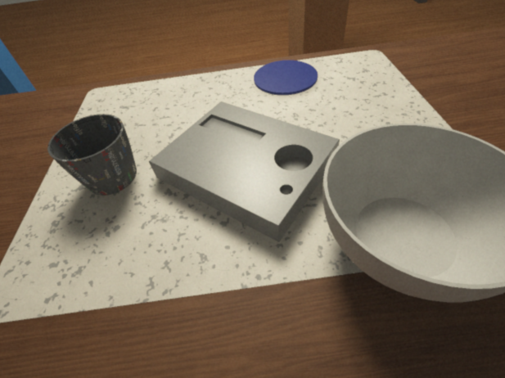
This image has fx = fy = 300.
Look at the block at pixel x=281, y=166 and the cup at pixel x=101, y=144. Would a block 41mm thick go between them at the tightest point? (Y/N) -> N.
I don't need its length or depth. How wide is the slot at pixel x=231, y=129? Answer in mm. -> 22mm.
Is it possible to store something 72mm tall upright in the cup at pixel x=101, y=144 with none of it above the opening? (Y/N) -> N.
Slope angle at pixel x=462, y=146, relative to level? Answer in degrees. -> 87 deg.
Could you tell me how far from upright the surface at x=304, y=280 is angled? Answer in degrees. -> 87 deg.
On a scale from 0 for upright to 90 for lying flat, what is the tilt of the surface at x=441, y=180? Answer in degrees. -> 36 deg.
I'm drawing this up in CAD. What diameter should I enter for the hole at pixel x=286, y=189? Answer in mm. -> 11mm.
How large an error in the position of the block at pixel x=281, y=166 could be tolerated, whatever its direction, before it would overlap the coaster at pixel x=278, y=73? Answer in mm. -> 71mm.
